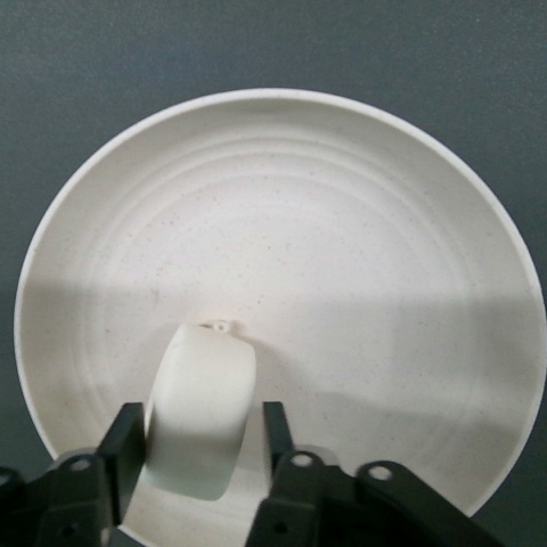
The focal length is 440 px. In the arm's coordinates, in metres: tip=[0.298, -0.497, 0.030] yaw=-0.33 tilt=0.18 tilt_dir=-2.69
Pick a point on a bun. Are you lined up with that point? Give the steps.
Bun: pixel (202, 414)
Where the gripper would land: (203, 445)
Offset right in the image ~ 0.002 m
Offset up in the image ~ 0.020 m
Image right, in the arm's axes = (cos(yaw), sin(yaw)) = (cos(-0.33), sin(-0.33)) = (0.946, -0.324)
Image up, in the arm's axes = (-sin(yaw), cos(yaw)) = (0.324, 0.946)
Move = offset right * image right + offset up * image up = 0.002 * (0.946, -0.324) + 0.020 * (0.324, 0.946) = (0.008, 0.018) m
Goal = tip + move = (0.298, -0.497) + (0.008, 0.018) = (0.306, -0.479) m
Distance to move = sqrt(0.008**2 + 0.018**2) = 0.01970 m
Lined up (within 0.02 m)? 0.01970 < 0.02, so yes
